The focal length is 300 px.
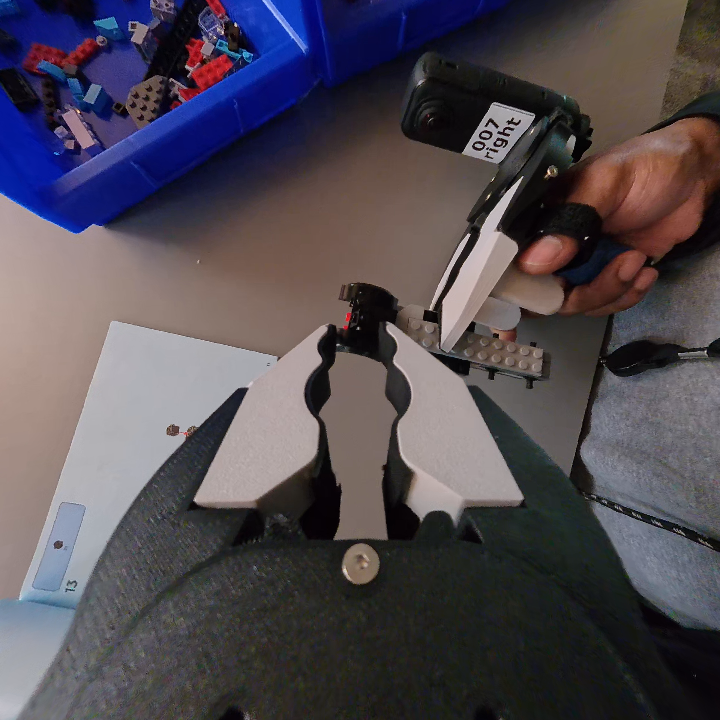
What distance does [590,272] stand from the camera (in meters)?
0.19

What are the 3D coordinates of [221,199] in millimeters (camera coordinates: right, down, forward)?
(-111, -129, 243)

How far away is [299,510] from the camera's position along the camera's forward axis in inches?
2.83

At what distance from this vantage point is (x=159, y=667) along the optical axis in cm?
4.0

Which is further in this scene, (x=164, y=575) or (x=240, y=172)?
(x=240, y=172)

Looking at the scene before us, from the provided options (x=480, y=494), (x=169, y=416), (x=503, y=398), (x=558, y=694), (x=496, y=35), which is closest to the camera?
(x=558, y=694)

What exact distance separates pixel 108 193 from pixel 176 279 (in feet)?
0.21

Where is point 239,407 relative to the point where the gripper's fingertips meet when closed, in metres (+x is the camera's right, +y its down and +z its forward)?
(-0.035, 0.030, -0.065)

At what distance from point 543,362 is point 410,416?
129mm

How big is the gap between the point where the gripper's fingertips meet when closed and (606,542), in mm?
117

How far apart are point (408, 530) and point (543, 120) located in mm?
277

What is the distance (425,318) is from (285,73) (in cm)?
19.6

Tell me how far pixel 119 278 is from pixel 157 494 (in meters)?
0.24

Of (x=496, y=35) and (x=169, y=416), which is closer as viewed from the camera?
(x=169, y=416)

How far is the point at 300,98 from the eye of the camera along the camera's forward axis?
0.771 ft

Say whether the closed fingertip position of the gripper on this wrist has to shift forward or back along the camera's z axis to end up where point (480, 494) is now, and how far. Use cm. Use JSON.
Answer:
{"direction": "back", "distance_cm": 8.8}

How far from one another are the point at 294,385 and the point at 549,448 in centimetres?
23.3

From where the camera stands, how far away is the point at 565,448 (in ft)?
0.79

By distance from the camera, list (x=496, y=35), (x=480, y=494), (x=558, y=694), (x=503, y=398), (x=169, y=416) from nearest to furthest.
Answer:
(x=558, y=694) < (x=480, y=494) < (x=169, y=416) < (x=503, y=398) < (x=496, y=35)

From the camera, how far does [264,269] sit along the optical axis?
0.24 m

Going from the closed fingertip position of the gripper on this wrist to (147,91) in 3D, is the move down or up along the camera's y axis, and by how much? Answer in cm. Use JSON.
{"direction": "up", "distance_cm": 19.2}

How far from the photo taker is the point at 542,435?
241 millimetres

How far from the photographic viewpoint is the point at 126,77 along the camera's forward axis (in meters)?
0.24

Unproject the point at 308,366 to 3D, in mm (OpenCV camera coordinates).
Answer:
(-18, 2, 105)

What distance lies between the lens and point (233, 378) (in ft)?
0.75

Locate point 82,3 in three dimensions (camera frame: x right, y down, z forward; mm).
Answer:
(-221, -284, 241)

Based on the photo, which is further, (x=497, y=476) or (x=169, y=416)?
(x=169, y=416)
